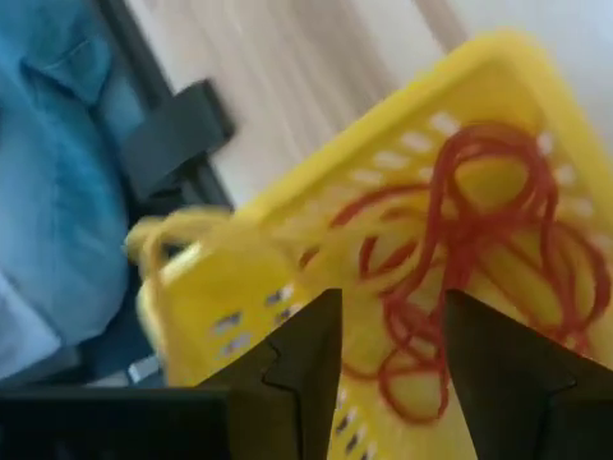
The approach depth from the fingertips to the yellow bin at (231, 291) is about 18 millimetres.
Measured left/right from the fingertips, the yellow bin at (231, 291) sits 49 millimetres left.
